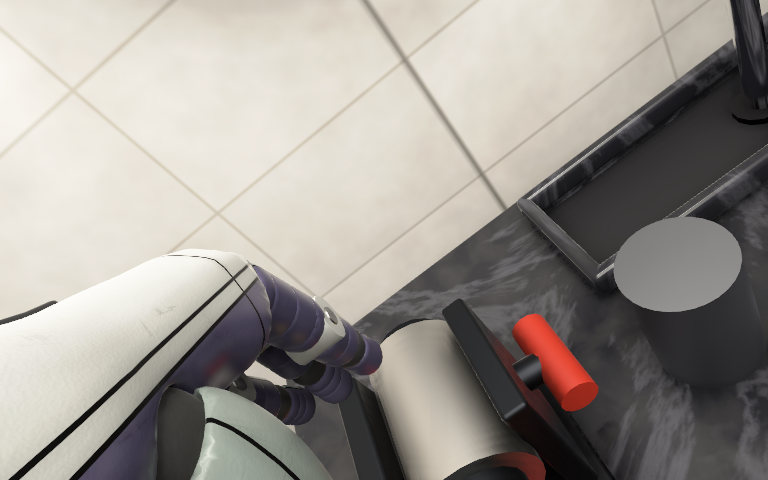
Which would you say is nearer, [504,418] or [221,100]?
[504,418]

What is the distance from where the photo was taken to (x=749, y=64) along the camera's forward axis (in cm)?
57.1

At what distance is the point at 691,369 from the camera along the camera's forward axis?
18.04 inches

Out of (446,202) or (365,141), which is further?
(446,202)

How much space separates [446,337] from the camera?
46.4 centimetres

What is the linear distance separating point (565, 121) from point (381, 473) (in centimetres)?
60.5

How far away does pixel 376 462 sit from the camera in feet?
1.327

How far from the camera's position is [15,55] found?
1.864 feet

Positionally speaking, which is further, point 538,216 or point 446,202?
point 446,202

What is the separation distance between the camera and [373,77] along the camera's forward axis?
690mm

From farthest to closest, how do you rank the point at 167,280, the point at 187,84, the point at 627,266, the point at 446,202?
the point at 446,202, the point at 187,84, the point at 627,266, the point at 167,280

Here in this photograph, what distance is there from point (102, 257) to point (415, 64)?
1.587 ft

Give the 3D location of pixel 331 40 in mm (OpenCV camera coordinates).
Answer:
(-63, -240, 650)

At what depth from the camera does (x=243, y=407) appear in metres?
0.083

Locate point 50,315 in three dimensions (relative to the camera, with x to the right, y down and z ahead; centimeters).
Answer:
(-4.9, 1.1, 7.9)

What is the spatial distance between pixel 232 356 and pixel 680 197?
62.3 centimetres

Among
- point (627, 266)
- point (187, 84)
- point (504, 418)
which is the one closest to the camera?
point (504, 418)

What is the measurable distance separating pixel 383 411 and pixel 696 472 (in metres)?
0.260

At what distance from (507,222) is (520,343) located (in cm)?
30.4

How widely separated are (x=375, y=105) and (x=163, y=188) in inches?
11.53

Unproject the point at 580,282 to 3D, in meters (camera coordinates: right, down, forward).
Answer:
(0.224, 0.048, 0.615)

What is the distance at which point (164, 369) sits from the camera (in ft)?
0.261

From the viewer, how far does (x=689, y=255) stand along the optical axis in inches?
16.45
